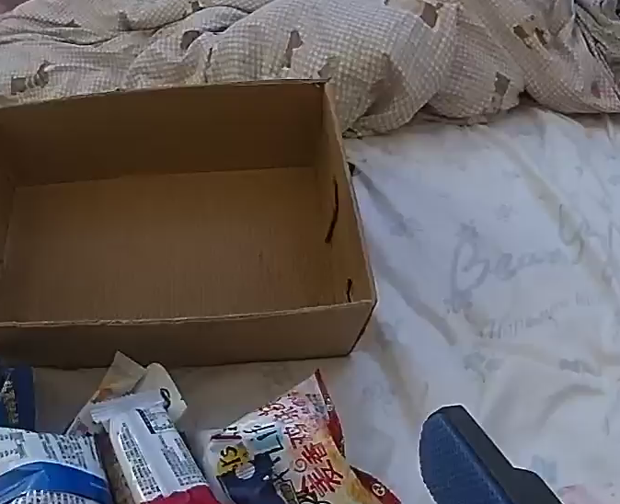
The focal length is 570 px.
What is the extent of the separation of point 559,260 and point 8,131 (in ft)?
1.53

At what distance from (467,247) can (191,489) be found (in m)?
0.32

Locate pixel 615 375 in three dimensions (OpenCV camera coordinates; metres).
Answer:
(0.222, 0.085, 0.356)

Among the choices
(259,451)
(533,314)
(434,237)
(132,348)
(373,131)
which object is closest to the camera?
(259,451)

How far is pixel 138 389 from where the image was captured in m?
0.33

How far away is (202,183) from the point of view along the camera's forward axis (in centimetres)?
47.4

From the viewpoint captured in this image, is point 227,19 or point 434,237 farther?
point 227,19

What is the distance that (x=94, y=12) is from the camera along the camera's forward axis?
0.77 meters

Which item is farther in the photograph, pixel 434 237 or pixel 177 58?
pixel 177 58

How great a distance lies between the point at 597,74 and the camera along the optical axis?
2.317 feet

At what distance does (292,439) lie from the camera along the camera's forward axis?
0.916 feet

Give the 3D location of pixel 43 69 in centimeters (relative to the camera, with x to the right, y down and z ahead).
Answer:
(-37.5, -26.9, 72.4)

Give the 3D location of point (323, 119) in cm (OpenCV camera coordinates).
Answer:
(1.2, -10.3, 43.6)

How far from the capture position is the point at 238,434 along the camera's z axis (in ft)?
0.93

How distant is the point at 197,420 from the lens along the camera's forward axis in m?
0.34

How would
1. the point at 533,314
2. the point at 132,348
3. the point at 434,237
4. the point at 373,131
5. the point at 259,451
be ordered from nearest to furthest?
1. the point at 259,451
2. the point at 132,348
3. the point at 533,314
4. the point at 434,237
5. the point at 373,131

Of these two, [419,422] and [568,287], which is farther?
[568,287]

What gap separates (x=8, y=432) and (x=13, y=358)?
109 millimetres

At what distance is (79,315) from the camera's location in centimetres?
39.8

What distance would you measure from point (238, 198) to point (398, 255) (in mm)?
143

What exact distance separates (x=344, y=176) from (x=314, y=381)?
0.441 feet

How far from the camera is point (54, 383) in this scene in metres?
0.35

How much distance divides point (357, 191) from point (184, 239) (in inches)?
7.51
